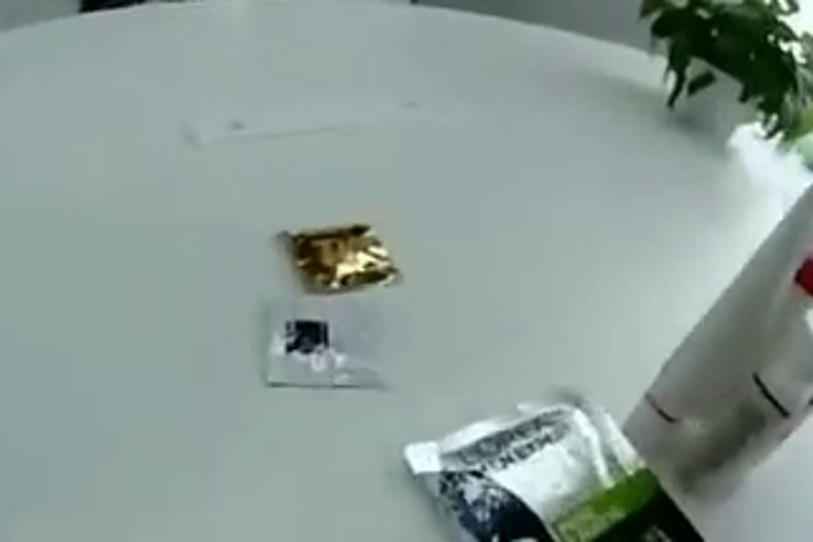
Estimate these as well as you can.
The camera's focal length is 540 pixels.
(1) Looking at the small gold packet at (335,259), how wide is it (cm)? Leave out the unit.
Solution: 6.1
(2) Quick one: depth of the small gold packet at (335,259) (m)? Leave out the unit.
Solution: 0.329
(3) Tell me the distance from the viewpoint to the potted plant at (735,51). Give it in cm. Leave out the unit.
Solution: 68.9
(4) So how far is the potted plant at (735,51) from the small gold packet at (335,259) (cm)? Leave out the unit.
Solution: 80.6
